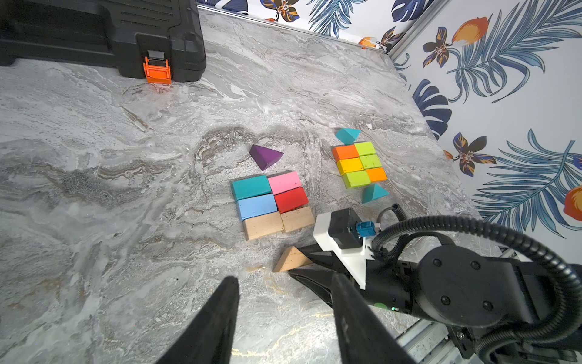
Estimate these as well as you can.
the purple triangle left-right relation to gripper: Left
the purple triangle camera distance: 36.7 centimeters
